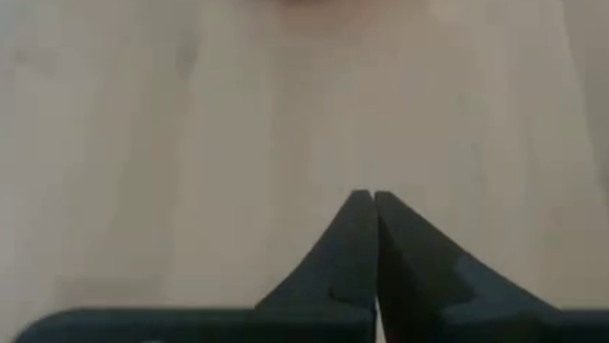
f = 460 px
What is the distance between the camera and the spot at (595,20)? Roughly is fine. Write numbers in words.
twenty-nine centimetres

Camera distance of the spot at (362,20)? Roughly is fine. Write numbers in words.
twenty-eight centimetres

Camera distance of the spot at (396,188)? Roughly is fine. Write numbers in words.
twenty-four centimetres

